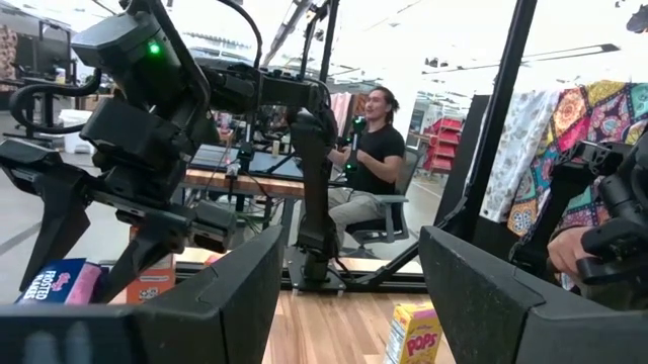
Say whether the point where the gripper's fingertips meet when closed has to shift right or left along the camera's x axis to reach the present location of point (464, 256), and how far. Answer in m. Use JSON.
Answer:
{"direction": "right", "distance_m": 0.024}

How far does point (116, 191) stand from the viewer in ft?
0.858

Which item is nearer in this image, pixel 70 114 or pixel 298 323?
pixel 298 323

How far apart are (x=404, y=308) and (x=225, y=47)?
554.7 centimetres

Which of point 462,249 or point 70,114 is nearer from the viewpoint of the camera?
point 462,249

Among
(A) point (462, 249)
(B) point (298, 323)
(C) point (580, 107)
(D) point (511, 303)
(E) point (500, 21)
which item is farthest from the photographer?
(E) point (500, 21)

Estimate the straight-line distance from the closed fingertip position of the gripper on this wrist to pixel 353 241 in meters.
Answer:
2.551

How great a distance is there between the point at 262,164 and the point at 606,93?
6.881 feet

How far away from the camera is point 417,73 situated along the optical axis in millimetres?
5036

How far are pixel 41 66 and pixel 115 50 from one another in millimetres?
6197

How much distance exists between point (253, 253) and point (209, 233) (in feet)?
0.694

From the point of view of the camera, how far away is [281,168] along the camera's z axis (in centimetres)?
206.8

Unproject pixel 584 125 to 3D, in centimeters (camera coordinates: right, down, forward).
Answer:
(161.9, -36.9, 203.0)

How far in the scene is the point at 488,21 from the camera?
14.477 feet

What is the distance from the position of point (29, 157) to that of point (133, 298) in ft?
0.525

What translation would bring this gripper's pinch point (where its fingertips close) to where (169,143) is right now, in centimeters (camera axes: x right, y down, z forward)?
(-13.5, -5.2, 15.1)

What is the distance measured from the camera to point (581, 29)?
10.566ft

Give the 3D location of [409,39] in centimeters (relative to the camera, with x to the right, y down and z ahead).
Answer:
(125.3, -217.8, 490.2)

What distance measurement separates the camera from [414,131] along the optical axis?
17.250ft

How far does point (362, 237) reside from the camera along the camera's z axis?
2500 millimetres

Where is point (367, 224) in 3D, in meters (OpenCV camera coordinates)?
(0.306, 0.301, 2.460)

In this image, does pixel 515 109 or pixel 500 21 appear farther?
pixel 500 21

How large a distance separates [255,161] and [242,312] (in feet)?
6.703

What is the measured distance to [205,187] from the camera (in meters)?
1.716

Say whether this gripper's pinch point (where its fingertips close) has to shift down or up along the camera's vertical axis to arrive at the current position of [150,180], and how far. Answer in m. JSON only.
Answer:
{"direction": "up", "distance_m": 0.023}

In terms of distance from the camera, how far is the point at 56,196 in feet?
0.790

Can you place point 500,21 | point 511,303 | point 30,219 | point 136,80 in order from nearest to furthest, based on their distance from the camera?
1. point 511,303
2. point 136,80
3. point 30,219
4. point 500,21
